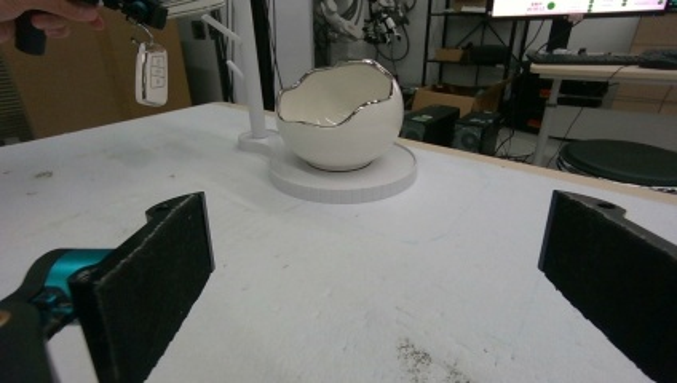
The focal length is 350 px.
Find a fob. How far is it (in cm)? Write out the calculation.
Pixel: (150, 56)
Edges: (151, 43), (151, 104)
Span in pixels = 104 − 43 = 61 px
Real span ≈ 6.4 cm
Distance from the camera = focal length × real span ÷ span in pixels = 350 × 6.4 ÷ 61 = 36.7 cm
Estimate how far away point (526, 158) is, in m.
2.080
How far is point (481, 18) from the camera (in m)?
2.902
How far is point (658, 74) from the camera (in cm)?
104.2
